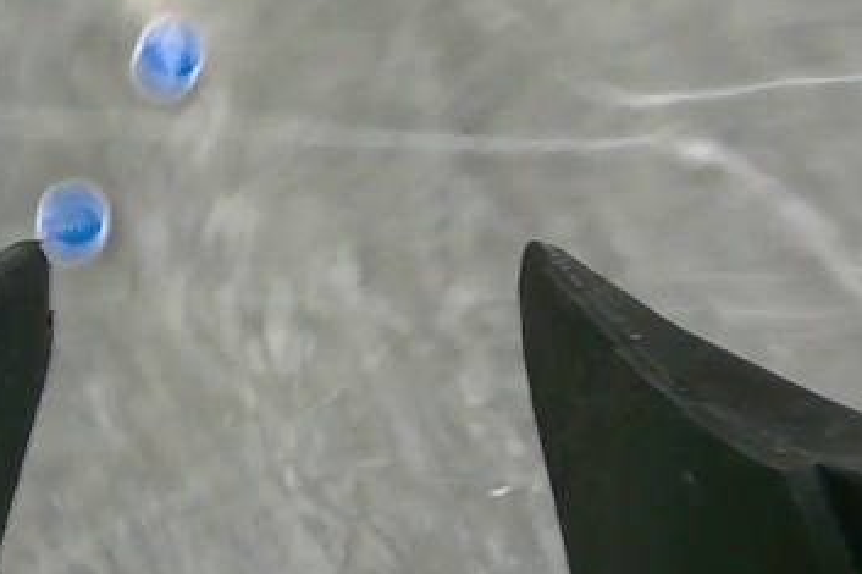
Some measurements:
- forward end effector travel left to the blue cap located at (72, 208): 15.7 cm
